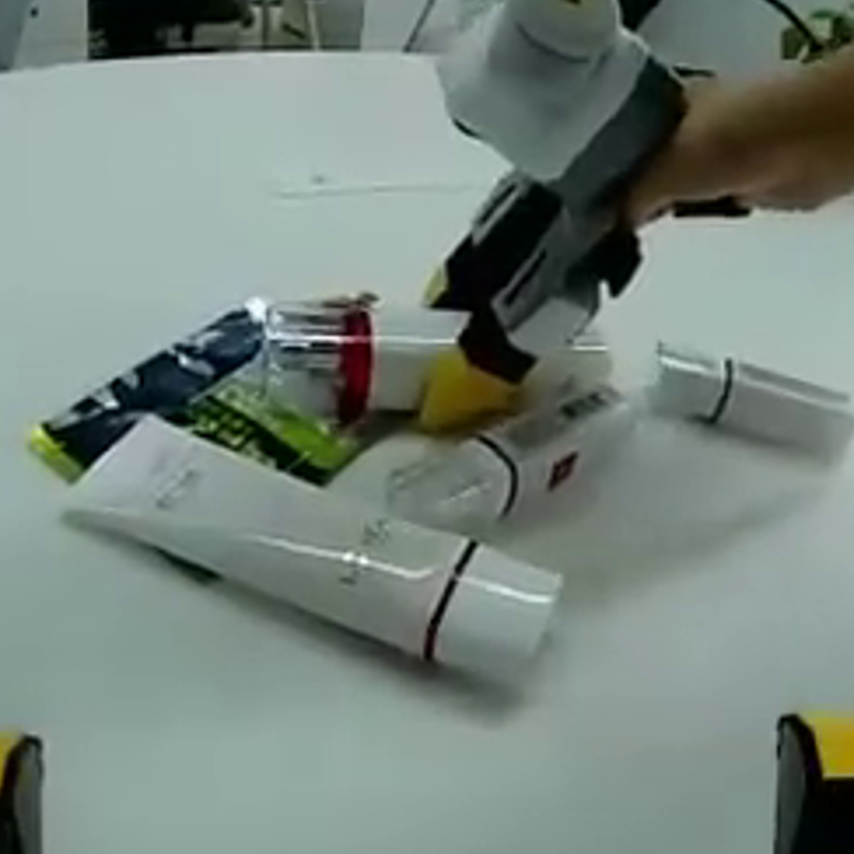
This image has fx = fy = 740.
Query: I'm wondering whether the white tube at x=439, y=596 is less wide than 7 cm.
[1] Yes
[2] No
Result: [1] Yes
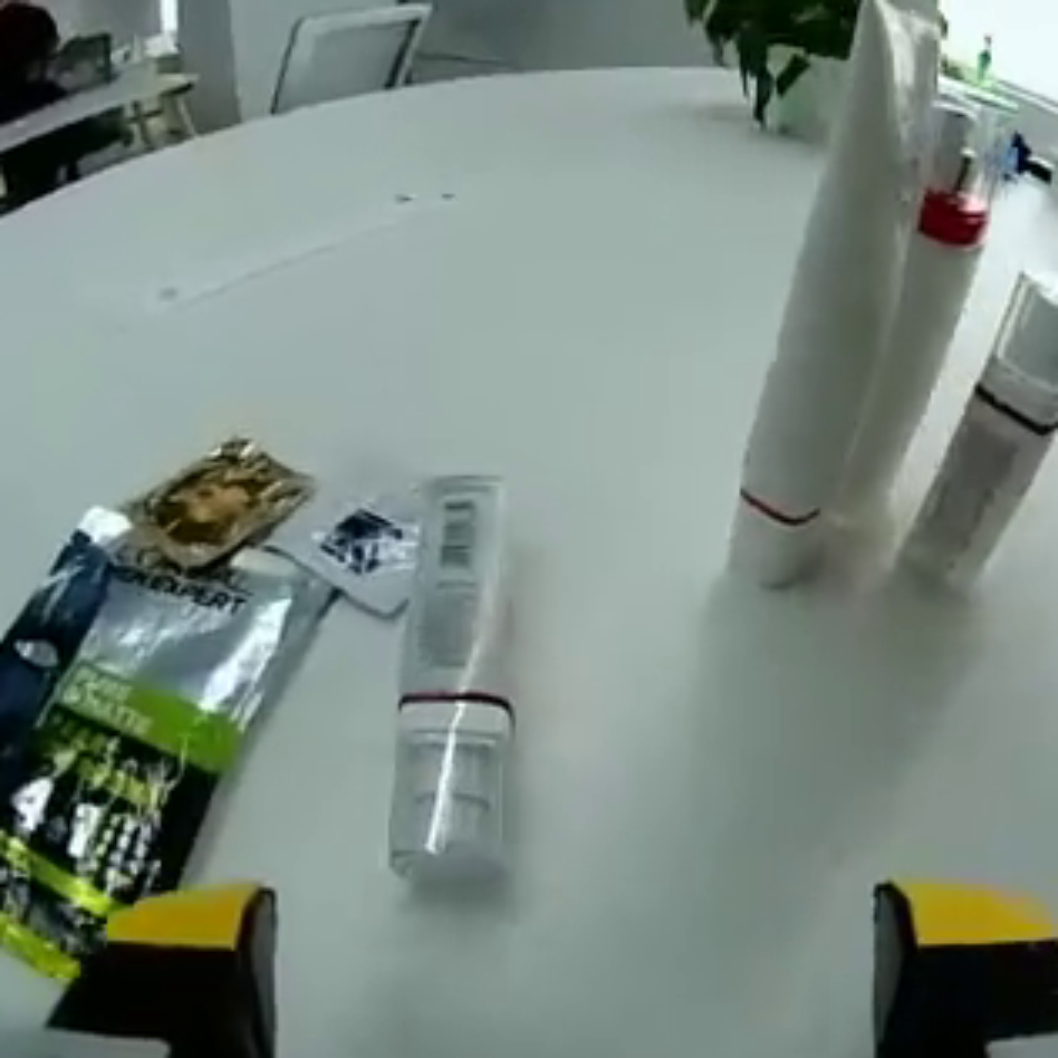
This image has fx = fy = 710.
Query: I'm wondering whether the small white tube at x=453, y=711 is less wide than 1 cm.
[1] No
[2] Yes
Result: [1] No
